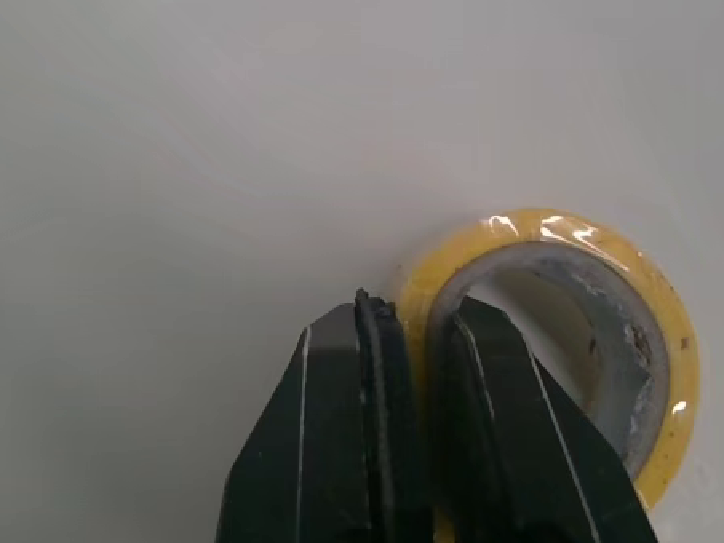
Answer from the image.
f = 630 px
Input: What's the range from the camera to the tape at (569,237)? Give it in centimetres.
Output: 9.2 centimetres
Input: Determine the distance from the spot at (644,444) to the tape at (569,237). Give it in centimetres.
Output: 3.2 centimetres
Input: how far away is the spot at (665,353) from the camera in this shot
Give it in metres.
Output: 0.089 metres
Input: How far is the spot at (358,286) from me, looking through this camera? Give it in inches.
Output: 3.9 inches
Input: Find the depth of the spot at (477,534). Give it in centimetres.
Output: 6.6 centimetres
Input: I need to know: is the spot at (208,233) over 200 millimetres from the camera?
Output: No
